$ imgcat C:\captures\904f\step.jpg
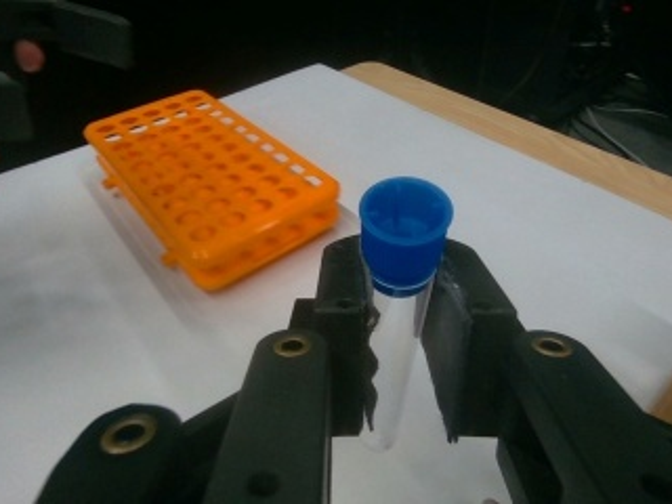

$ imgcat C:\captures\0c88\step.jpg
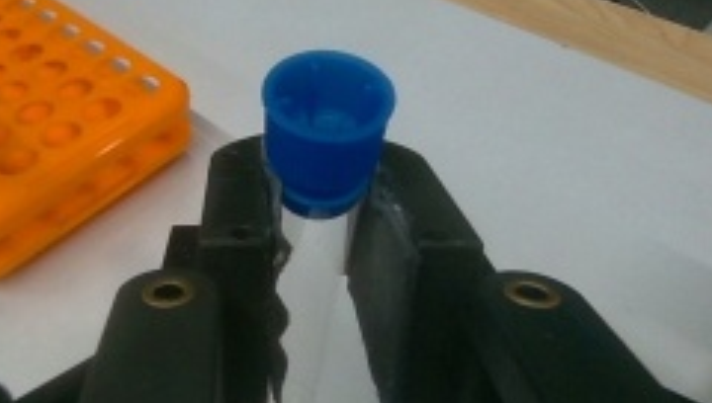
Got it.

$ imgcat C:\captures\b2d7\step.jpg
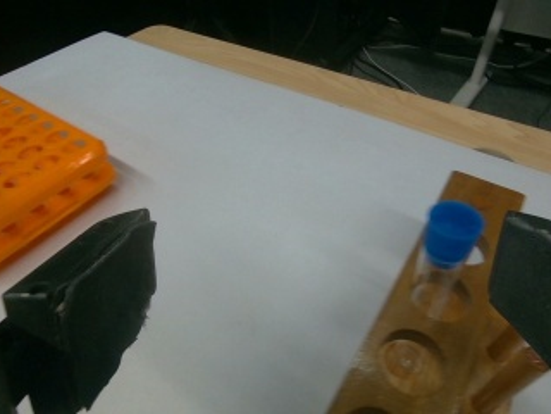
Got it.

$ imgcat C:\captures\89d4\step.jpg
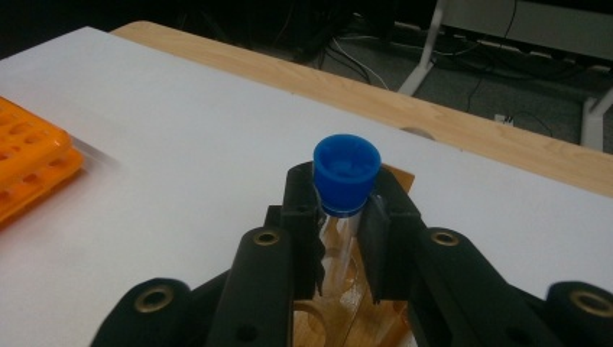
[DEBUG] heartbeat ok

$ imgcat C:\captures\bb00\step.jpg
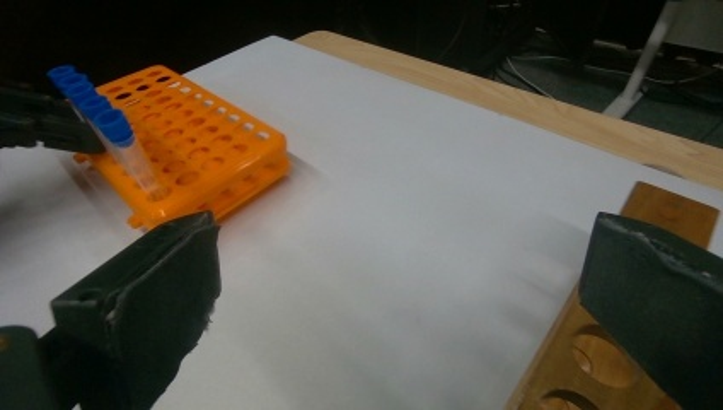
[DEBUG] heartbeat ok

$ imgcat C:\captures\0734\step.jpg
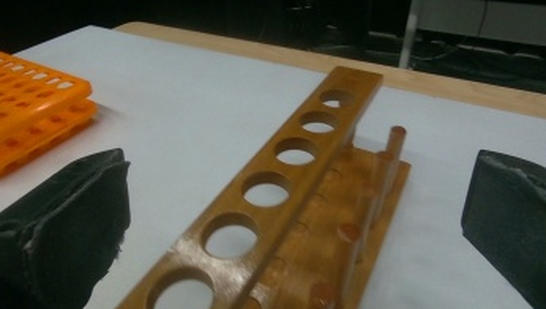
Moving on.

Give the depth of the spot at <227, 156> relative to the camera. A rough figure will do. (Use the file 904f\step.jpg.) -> 38cm
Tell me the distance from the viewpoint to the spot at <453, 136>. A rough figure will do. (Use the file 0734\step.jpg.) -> 32cm
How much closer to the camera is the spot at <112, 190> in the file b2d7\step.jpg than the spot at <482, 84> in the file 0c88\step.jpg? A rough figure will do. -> 5cm
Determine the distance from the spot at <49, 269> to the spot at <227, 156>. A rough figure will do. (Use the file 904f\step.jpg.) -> 17cm
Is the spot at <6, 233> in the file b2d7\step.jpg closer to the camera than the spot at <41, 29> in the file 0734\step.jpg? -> Yes
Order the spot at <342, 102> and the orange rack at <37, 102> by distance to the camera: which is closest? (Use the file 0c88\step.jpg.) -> The spot at <342, 102>
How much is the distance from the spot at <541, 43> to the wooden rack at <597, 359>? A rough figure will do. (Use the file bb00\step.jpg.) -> 209cm
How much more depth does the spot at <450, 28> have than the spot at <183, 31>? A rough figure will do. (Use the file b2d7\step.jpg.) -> 126cm
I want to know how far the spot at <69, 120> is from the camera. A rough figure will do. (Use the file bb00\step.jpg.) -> 29cm
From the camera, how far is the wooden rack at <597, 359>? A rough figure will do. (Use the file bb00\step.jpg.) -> 13cm
